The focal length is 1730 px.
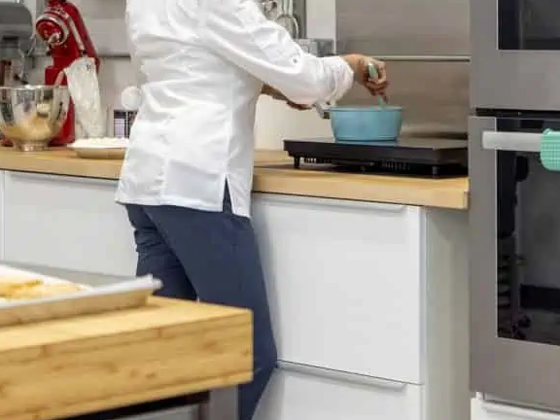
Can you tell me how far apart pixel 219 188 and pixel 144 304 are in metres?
1.62

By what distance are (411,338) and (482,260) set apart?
0.80 feet

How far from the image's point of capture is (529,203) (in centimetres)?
332

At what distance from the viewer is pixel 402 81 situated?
423 cm

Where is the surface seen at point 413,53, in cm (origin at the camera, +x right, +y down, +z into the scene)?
(32, -38, 420)

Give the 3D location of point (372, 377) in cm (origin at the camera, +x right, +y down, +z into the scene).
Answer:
(19, 35, 360)

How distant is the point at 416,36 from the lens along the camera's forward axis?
4.19 metres

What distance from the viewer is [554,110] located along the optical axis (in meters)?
3.25

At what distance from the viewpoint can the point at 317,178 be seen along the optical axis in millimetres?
3664

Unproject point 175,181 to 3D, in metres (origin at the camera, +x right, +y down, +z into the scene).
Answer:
(-0.22, -0.06, 3.69)

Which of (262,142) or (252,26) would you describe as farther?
(262,142)

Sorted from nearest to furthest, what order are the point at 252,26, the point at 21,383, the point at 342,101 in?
the point at 21,383 < the point at 252,26 < the point at 342,101

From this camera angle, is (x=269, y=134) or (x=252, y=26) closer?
(x=252, y=26)

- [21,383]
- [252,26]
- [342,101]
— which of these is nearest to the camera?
[21,383]

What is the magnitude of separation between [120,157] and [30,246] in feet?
1.13

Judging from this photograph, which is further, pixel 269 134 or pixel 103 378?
pixel 269 134

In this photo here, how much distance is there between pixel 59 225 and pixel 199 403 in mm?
2420

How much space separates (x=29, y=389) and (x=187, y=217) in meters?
1.92

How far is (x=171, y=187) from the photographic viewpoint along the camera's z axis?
12.1ft

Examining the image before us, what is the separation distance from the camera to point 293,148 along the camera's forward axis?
3.91 m

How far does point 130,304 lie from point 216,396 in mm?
147

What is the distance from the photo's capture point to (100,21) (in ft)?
17.0

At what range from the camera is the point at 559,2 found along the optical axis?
3.25 metres
